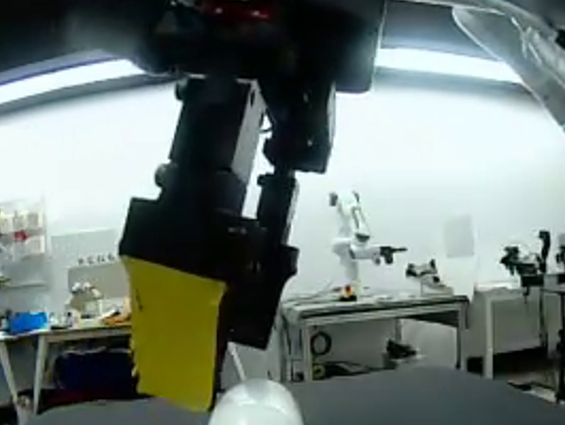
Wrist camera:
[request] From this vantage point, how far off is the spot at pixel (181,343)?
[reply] approximately 9.5 centimeters
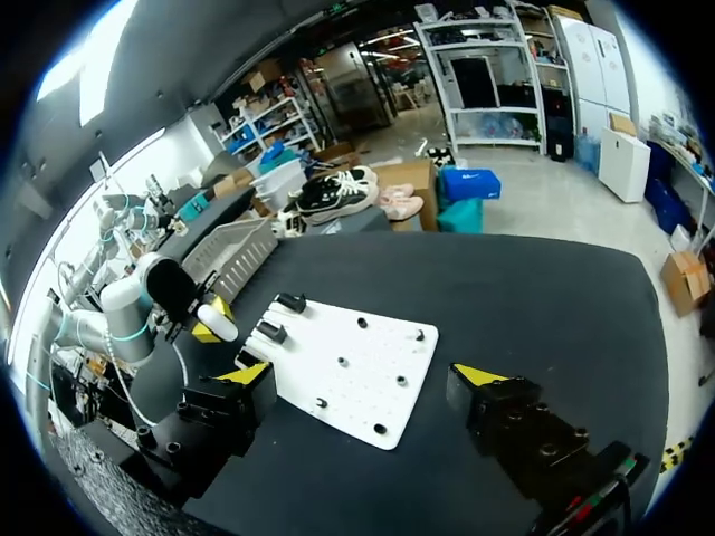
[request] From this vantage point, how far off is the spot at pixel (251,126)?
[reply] approximately 319.5 centimeters
